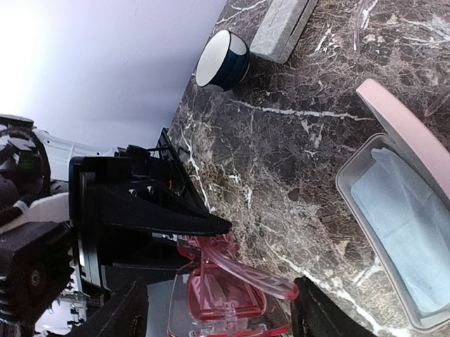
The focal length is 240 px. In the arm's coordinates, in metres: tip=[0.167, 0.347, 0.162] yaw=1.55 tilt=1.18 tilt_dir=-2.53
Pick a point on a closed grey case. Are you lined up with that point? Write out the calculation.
Closed grey case: at (281, 28)
Spot straight below the gripper: (363, 266)
Offset right in the picture ≈ -0.018 m
Offset up in the picture ≈ 0.300 m
Picture right, in the arm's axes = (cos(yaw), sin(yaw)) = (cos(1.55), sin(1.55)) = (0.021, 1.000)
Picture up, in the arm's axes = (-sin(yaw), cos(yaw)) = (-1.000, 0.021)
Move = offset right · picture right + offset up · picture up = -0.018 · (0.021, 1.000) + 0.300 · (-1.000, 0.021) = (-0.300, -0.012) m
New position = tip + move = (0.167, 0.347) + (-0.300, -0.012) = (-0.133, 0.335) m
Length of the move = √((-0.300)² + (-0.012)²) = 0.300 m
Lined up (within 0.02 m)? 0.300 ≥ 0.02, so no
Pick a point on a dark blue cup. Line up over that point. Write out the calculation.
Dark blue cup: at (221, 60)
Spot straight below the gripper: (363, 266)
Offset right in the picture ≈ -0.121 m
Offset up in the picture ≈ 0.305 m
Picture right, in the arm's axes = (cos(yaw), sin(yaw)) = (cos(1.55), sin(1.55)) = (0.021, 1.000)
Picture up, in the arm's axes = (-sin(yaw), cos(yaw)) = (-1.000, 0.021)
Move = offset right · picture right + offset up · picture up = -0.121 · (0.021, 1.000) + 0.305 · (-1.000, 0.021) = (-0.308, -0.115) m
New position = tip + move = (0.167, 0.347) + (-0.308, -0.115) = (-0.141, 0.232) m
Length of the move = √((-0.308)² + (-0.115)²) = 0.329 m
Already lined up (within 0.02 m)? 0.329 ≥ 0.02, so no
